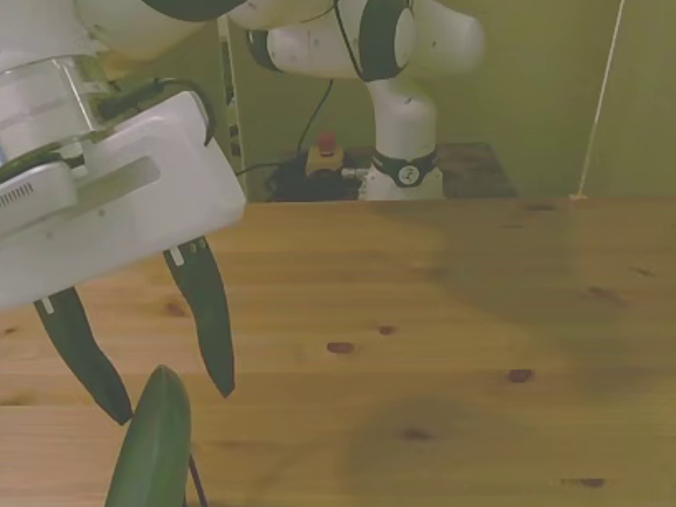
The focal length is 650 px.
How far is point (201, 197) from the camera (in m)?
0.363
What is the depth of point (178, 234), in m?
0.375
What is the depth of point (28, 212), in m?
0.407
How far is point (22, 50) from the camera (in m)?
0.360
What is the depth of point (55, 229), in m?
0.401
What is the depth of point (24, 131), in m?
0.362
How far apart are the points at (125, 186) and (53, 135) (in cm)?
4.8
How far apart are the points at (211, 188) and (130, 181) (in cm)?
5.3
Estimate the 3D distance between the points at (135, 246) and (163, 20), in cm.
14.7
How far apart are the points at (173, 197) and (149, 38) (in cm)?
13.0
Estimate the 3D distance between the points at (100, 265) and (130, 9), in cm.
16.2
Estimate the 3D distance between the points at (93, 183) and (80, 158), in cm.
1.6
